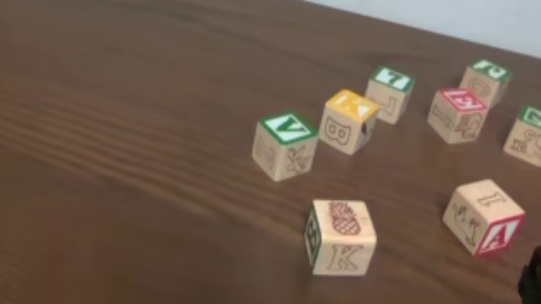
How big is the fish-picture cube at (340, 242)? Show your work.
True size ≈ 4.0 cm
Edges: (340, 201), (340, 275)
Apparent size = 275 - 201 = 74 px
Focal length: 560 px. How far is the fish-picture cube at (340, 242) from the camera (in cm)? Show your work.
Distance from the camera = focal length · true size / apparent size = 560 · 4.0 / 74 = 30.3 cm
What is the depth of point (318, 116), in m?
0.437
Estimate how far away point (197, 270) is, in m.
0.300
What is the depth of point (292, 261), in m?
0.313
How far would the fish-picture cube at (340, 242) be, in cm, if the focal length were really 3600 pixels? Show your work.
Distance from the camera = focal length · true size / apparent size = 3600 · 4.0 / 74 = 194.6 cm
